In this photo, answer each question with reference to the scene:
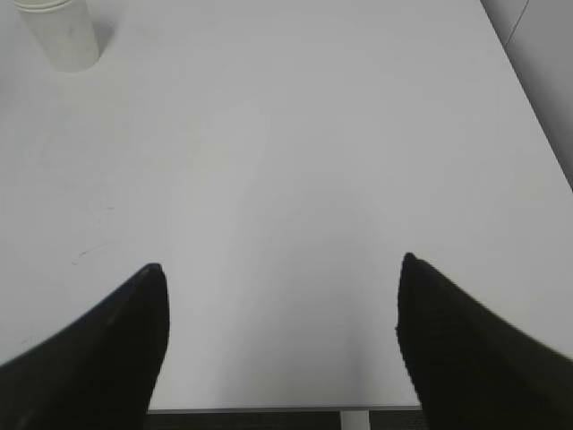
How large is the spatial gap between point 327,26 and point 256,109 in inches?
6.97

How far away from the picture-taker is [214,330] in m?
0.337

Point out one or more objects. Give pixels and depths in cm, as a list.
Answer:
- cup (61, 34): 46.1 cm

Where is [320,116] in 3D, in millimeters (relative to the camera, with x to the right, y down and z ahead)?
(35, -88, 473)

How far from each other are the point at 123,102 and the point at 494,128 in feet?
1.305

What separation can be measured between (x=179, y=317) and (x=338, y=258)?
5.45 inches

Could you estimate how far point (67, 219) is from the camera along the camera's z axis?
388 millimetres

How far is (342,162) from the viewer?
0.437 metres

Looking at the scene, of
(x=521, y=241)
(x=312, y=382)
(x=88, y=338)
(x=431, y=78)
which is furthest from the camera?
(x=431, y=78)

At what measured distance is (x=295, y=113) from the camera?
18.66 inches

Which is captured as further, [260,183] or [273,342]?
[260,183]

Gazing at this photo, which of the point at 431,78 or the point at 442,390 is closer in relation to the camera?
the point at 442,390

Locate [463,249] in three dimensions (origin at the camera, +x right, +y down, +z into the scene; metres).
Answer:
(0.153, 0.044, 0.386)

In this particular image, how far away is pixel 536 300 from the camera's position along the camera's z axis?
361mm

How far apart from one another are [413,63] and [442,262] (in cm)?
26.6

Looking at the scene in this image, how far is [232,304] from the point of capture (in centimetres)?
34.9

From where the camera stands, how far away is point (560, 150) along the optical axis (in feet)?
1.603

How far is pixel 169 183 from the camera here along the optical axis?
0.415 meters
